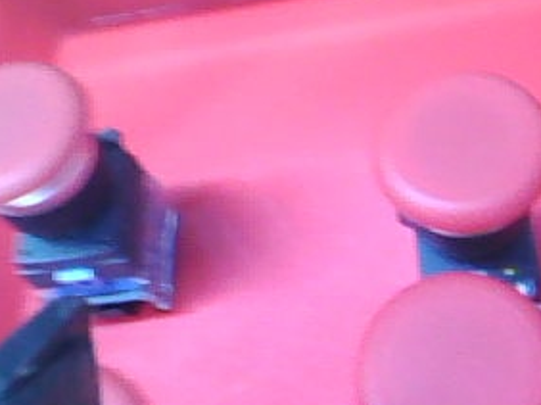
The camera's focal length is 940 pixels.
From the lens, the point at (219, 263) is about 28 cm away.
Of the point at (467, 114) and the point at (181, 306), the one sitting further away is the point at (181, 306).
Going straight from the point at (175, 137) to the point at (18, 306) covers 7 cm.
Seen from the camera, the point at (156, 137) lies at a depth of 31 cm.
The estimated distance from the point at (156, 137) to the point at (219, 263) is 5 cm.
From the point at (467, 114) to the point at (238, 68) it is 13 cm.
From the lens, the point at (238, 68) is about 31 cm away.
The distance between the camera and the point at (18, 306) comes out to 29 cm.
